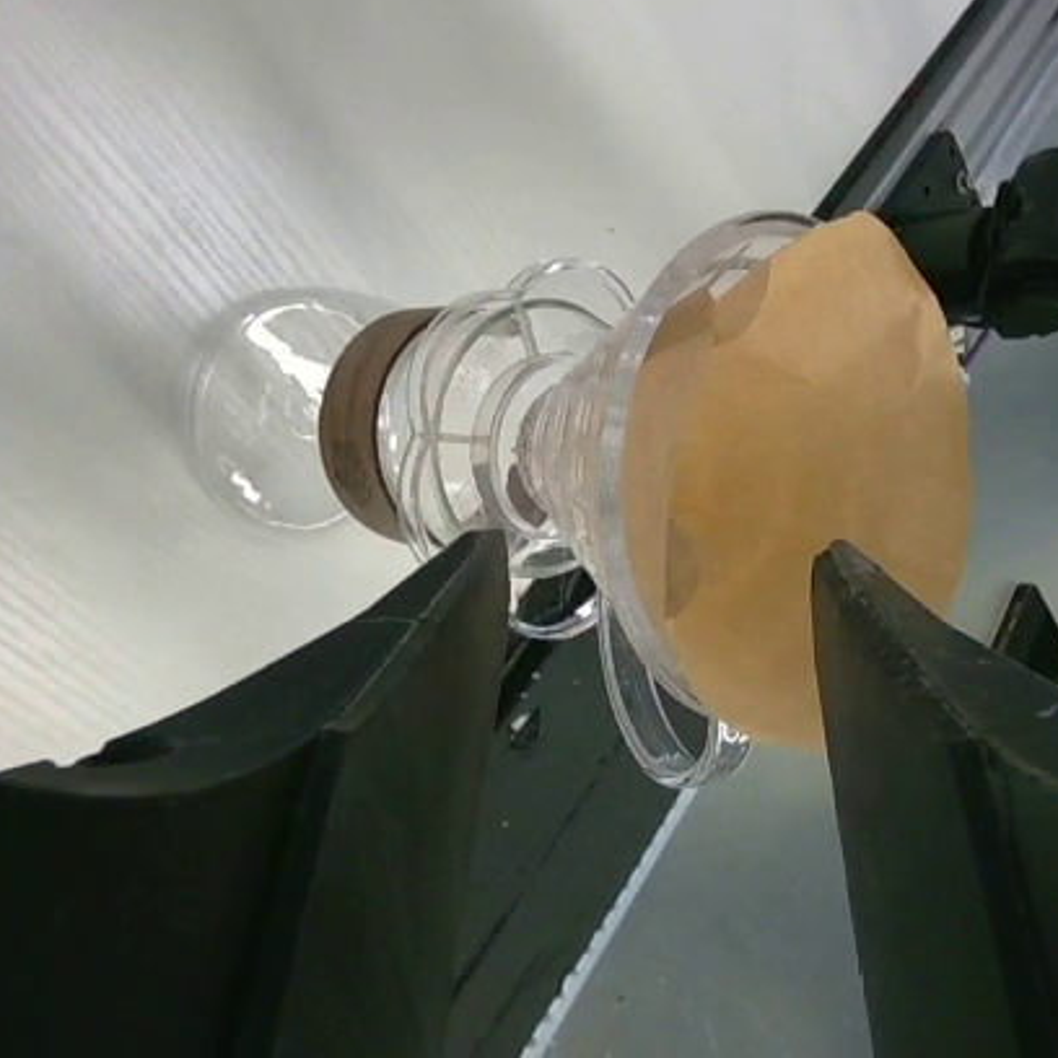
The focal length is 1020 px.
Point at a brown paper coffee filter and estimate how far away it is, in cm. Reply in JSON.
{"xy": [799, 408], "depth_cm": 18.6}
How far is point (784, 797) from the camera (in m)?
0.564
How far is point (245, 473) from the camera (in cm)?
34.2
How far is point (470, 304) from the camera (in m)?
0.257
